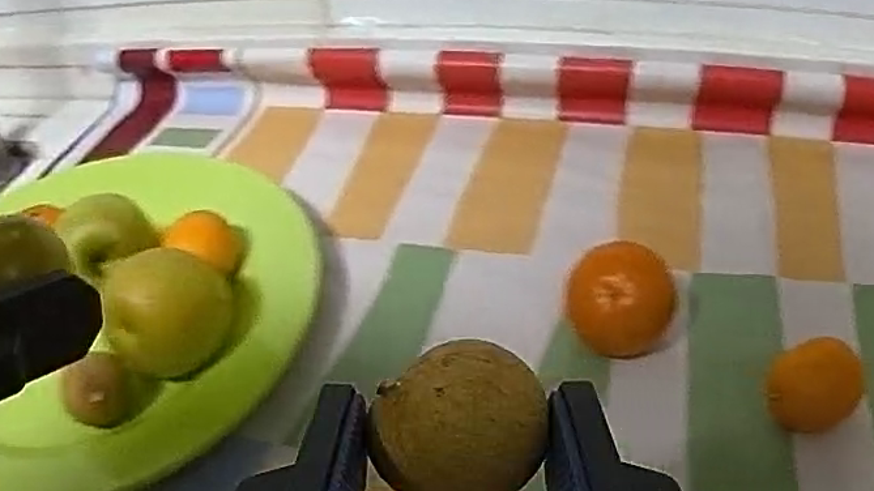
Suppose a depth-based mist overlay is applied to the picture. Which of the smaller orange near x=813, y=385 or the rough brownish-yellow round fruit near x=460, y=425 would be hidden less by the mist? The rough brownish-yellow round fruit
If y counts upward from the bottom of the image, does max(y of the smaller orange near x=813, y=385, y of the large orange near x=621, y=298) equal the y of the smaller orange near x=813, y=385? No
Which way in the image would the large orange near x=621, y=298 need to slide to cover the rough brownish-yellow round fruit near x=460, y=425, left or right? Left
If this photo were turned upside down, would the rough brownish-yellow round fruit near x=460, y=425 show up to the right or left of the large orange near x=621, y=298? Right
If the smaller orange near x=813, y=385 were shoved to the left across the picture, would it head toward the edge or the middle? The middle
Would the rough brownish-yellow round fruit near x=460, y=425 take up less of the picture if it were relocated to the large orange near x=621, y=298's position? Yes
